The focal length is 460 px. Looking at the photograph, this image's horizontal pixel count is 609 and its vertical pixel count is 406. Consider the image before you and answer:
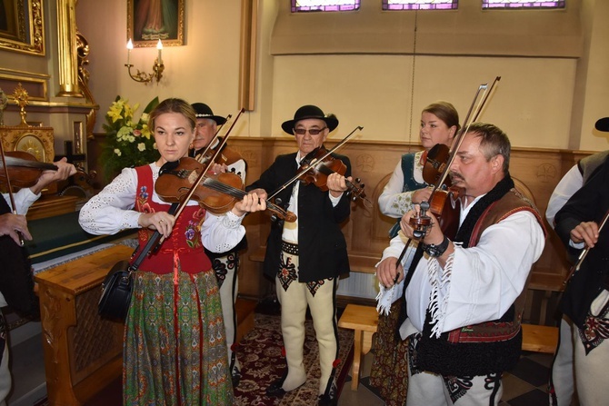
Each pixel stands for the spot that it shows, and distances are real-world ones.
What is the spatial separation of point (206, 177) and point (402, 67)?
2.73 meters

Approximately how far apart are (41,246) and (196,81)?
2018mm

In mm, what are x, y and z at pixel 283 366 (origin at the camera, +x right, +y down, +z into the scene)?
(-142, 1086, 3053)

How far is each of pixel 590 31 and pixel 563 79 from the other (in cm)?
41

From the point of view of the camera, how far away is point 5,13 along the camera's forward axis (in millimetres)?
3508

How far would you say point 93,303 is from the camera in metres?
2.61

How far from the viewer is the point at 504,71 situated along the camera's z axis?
3854 millimetres

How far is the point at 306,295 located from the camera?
2.55 m

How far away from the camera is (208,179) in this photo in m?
1.84

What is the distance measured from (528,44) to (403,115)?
113 cm

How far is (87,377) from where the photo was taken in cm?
256

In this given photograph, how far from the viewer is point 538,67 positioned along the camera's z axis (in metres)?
3.80

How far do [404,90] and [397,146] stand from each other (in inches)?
20.8

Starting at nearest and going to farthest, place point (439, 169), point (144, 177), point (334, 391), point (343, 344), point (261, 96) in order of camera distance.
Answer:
point (144, 177) < point (439, 169) < point (334, 391) < point (343, 344) < point (261, 96)

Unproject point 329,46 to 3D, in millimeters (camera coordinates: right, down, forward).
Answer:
(222, -1391, 4090)

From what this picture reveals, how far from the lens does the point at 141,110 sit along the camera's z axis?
4.37m

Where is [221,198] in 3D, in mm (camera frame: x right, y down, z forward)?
(-334, -18, 1846)

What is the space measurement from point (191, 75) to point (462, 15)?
7.95ft

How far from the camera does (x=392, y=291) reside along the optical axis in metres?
1.78

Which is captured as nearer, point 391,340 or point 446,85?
point 391,340

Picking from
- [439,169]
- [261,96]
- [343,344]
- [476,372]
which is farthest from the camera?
[261,96]

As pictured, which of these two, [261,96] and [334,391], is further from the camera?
[261,96]

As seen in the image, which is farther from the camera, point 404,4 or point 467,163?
point 404,4
